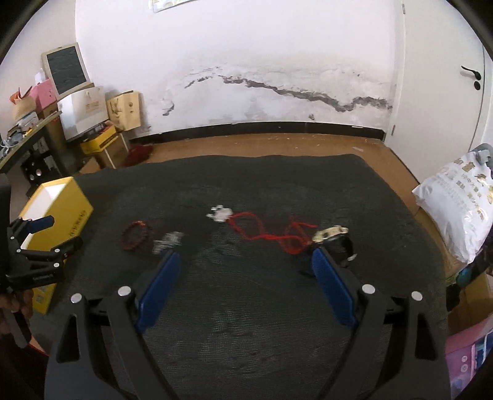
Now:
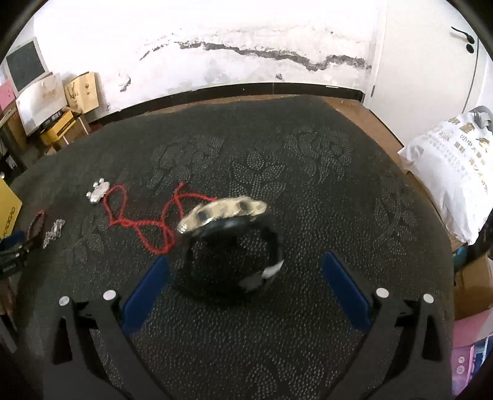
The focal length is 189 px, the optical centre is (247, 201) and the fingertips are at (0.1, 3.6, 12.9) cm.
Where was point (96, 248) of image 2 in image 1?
[233, 254]
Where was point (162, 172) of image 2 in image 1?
[273, 207]
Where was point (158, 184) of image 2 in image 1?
[274, 214]
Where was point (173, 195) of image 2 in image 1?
[291, 222]
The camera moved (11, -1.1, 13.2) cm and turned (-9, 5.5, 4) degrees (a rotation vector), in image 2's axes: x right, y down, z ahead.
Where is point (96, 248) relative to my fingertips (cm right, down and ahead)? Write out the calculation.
In image 1: (233, 254)
Lens distortion: too large to triangulate
Depth by eye ≈ 14.1 cm
Right of the camera ≈ -15.3 cm
Down from the camera ≈ 4.8 cm
Offset = (right, down, depth) − fingertips = (-15.3, 4.8, 14.1) − (0.1, 3.6, 12.9) = (-15.4, 1.2, 1.2) cm
If I closed now, would that point be between the fingertips? no
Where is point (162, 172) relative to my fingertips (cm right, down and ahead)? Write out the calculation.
In image 1: (273, 207)
Lens distortion: too large to triangulate
Depth by eye ≈ 19.6 cm
Right of the camera ≈ -9.6 cm
Down from the camera ≈ -3.2 cm
Offset = (right, down, depth) − fingertips = (-9.6, -3.2, 19.6) − (0.1, 3.6, 12.9) = (-9.7, -6.8, 6.7) cm
If I closed now, would that point be between the fingertips? no
